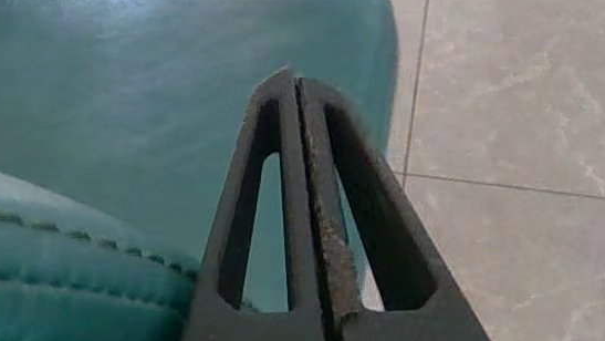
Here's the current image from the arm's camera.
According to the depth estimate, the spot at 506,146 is 1.2 meters from the camera.
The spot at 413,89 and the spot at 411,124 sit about 0.1 meters from each other.
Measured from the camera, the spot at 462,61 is 1.4 meters away.
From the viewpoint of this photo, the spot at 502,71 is 1.4 meters away.
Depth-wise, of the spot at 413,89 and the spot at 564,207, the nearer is the spot at 564,207.
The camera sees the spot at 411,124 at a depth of 1.2 meters.
